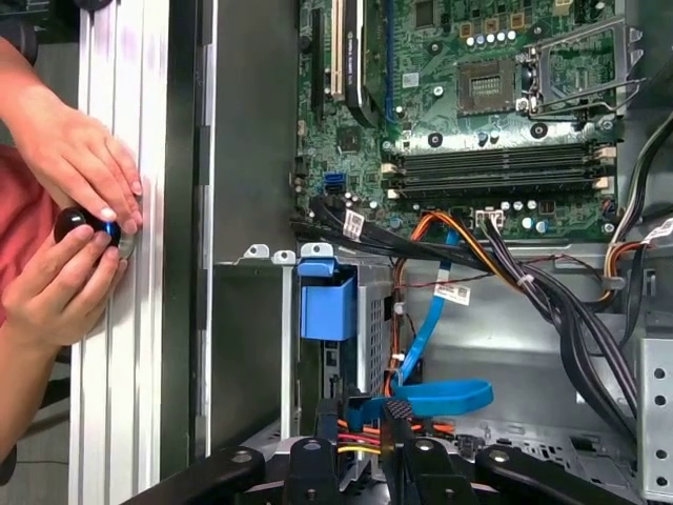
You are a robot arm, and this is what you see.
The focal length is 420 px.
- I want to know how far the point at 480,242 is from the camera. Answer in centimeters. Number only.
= 27.7
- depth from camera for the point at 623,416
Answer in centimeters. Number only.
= 19.1
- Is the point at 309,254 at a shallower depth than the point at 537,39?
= yes
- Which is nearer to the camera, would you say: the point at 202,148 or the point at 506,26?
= point at 202,148
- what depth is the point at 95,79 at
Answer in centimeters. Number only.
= 48.7
